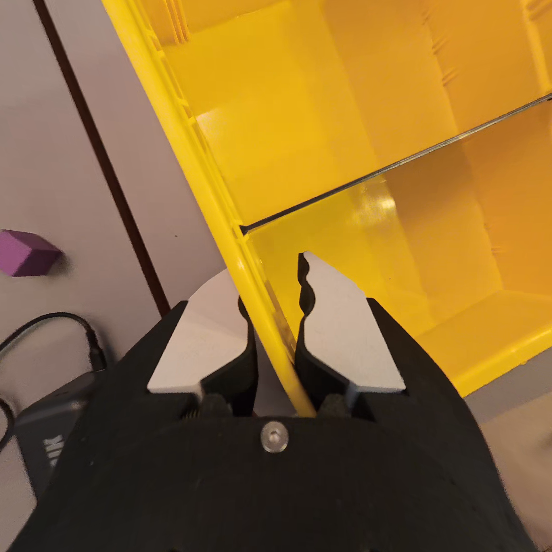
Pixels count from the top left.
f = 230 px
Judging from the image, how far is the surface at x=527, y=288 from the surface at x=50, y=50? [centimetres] Somewhere around 42.8 cm.
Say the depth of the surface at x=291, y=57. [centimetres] Around 16.6 cm.
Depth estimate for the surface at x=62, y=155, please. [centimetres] Estimated at 18.5 cm.
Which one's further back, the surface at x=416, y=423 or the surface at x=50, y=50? The surface at x=50, y=50, it's more distant.
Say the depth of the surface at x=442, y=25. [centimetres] Roughly 17.0 cm.
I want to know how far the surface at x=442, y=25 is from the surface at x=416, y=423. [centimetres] About 26.3 cm apart.
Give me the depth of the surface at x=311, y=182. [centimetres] Around 17.6 cm.
